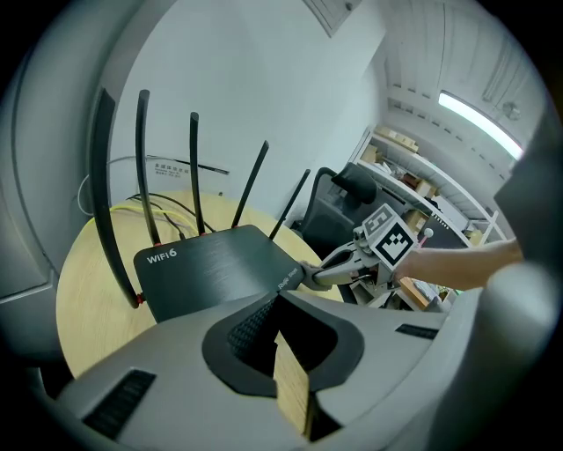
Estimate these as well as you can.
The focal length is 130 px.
Depth estimate for the router at (211, 263), please. Tell me briefly.
179 millimeters.
So how far away from us is the cloth at (310, 268) in this picture? Tell me briefly.
About 265 millimeters.
What is the Euclidean distance between the router at (211, 263) and the cloth at (310, 268)? Answer in a sentence.
That's roughly 190 millimeters.
Which is closest to the camera between the surface at (301, 145) and the surface at (373, 177)? Answer in a sentence.
The surface at (301, 145) sits closer.
Figure out the depth difference between the surface at (401, 208) and the closer surface at (206, 125)
Tell me briefly.
Something like 820 millimeters.
What's the range from the camera to the surface at (395, 166)? Answer in a sentence.
It's roughly 1764 millimeters from the lens.
distance from camera to the surface at (358, 251)? Answer in a sentence.
The depth is 225 millimeters.
